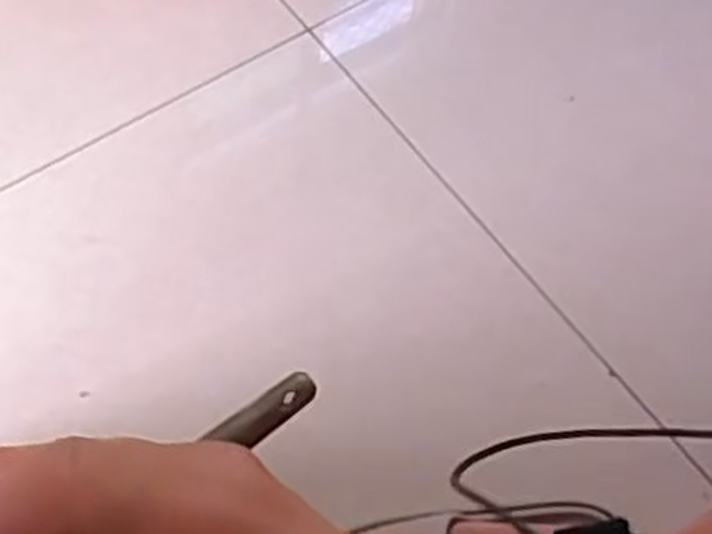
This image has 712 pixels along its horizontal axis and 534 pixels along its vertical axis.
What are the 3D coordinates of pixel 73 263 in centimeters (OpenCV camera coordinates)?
(-25.9, -0.3, 84.2)

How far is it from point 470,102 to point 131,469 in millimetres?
819

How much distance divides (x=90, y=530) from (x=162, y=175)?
75.0cm

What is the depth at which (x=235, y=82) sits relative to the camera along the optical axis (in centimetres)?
94.7

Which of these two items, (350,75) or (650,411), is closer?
(650,411)

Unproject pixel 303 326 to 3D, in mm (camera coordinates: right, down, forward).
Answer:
(-48, 51, 839)

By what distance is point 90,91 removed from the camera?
0.953 m

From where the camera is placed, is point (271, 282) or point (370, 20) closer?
point (271, 282)

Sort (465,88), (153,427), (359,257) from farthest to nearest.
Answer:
1. (465,88)
2. (359,257)
3. (153,427)

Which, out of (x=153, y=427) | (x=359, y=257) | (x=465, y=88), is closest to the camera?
(x=153, y=427)

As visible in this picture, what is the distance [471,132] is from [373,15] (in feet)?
0.527

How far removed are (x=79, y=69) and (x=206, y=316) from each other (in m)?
0.321

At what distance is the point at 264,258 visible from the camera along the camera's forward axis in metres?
0.868

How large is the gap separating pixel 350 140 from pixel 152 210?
0.205m

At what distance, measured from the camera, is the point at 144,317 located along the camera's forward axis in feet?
2.713

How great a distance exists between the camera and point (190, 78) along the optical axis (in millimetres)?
982

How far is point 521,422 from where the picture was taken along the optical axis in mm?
809

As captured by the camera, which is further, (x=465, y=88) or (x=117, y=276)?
(x=465, y=88)

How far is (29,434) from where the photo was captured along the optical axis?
2.554ft

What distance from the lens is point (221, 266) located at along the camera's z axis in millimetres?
862

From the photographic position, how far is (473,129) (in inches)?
37.11

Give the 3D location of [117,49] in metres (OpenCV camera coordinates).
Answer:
(-0.256, -0.233, 0.973)

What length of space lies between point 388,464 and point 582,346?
201 millimetres
